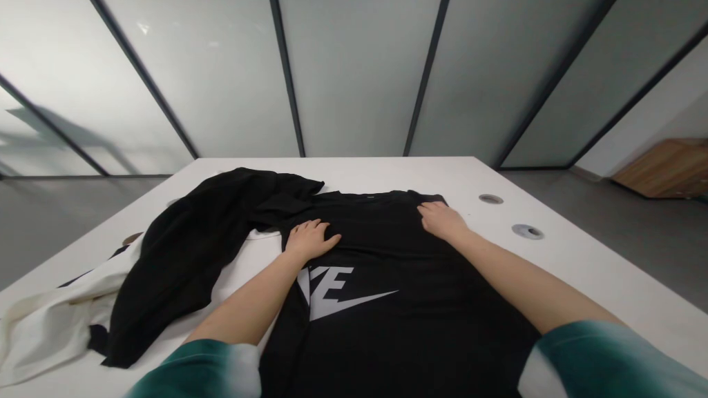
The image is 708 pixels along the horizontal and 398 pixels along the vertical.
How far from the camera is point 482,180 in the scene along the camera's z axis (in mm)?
780

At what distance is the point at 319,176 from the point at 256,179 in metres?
0.20

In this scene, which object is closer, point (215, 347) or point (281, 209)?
point (215, 347)

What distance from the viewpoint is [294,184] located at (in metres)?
0.69

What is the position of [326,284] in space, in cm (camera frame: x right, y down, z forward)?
(-5.1, 21.2, 37.9)

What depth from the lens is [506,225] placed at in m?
0.56

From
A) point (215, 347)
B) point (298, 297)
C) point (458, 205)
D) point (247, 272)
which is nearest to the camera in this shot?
point (215, 347)

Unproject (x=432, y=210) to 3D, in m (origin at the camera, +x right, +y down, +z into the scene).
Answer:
(0.176, 0.037, 0.487)

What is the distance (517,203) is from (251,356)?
2.582ft

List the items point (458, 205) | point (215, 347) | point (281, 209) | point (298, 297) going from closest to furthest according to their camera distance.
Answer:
1. point (215, 347)
2. point (298, 297)
3. point (281, 209)
4. point (458, 205)

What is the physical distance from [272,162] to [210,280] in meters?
0.65

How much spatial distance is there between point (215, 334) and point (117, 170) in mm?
3369

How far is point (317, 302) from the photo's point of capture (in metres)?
0.35

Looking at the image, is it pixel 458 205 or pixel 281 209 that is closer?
pixel 281 209

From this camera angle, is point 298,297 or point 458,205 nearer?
point 298,297

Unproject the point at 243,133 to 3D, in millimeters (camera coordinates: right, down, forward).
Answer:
(-972, -753, 1935)

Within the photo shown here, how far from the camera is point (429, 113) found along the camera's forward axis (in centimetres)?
195.8

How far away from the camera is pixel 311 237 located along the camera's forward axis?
17.43 inches

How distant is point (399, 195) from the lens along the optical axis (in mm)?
660

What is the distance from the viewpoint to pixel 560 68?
1684 mm

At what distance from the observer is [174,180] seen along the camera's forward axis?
2.406ft

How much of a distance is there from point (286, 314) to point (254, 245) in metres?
0.21

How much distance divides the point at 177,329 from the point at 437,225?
1.664 feet
